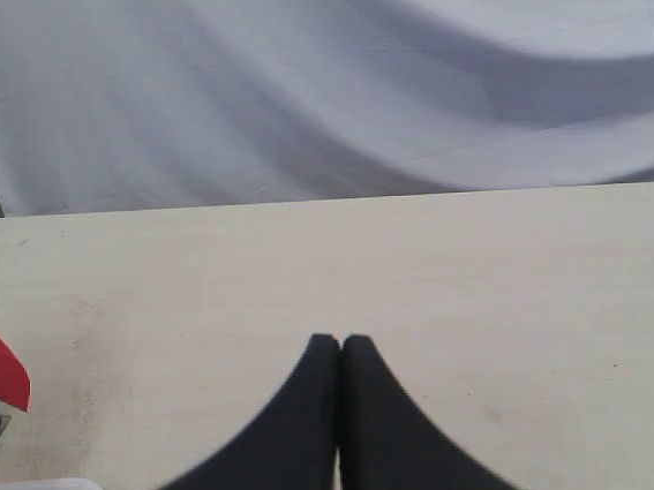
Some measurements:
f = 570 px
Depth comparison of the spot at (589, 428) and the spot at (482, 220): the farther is the spot at (482, 220).
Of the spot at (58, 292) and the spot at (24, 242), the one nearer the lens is the spot at (58, 292).
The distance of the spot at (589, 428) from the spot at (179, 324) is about 32.6 centimeters.
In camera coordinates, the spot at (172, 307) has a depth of 52.0 centimeters.
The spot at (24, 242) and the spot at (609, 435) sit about 60.8 centimeters from each other.
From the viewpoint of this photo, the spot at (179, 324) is 49.6 centimeters away.
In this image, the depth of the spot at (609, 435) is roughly 36.3 centimeters.
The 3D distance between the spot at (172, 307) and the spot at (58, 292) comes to 12.5 centimeters.
